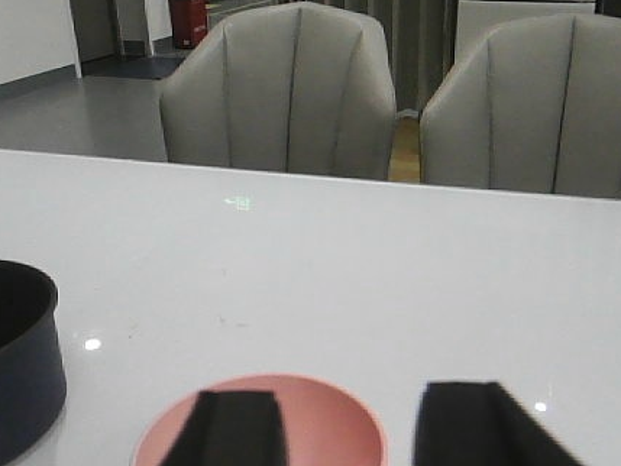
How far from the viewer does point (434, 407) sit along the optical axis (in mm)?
103

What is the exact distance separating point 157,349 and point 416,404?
214 millimetres

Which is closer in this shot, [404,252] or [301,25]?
[404,252]

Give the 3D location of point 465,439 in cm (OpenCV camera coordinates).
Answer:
(2.1, 2.8, 9.5)

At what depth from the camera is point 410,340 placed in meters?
0.580

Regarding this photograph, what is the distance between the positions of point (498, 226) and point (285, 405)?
43.3 cm

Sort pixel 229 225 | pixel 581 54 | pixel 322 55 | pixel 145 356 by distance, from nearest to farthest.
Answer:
1. pixel 145 356
2. pixel 229 225
3. pixel 581 54
4. pixel 322 55

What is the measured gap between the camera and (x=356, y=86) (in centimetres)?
130.4

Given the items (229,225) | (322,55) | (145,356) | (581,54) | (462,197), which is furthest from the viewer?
(322,55)

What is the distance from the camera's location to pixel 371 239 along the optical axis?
765 millimetres

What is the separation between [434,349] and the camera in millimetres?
566

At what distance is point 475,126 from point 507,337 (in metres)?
0.719

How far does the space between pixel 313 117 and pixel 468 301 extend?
32.27 inches

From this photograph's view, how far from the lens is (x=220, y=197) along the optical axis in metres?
0.891

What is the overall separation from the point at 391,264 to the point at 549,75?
2.269ft

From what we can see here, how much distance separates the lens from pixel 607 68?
118.9cm

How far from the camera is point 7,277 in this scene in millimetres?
550

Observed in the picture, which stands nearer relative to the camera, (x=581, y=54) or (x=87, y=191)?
(x=87, y=191)

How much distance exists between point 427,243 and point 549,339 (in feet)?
0.662

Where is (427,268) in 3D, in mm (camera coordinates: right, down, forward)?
(116, 35, 697)

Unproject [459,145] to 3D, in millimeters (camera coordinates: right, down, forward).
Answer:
(258, -151, 1227)

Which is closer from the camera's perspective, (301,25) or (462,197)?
(462,197)

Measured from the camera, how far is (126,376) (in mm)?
543
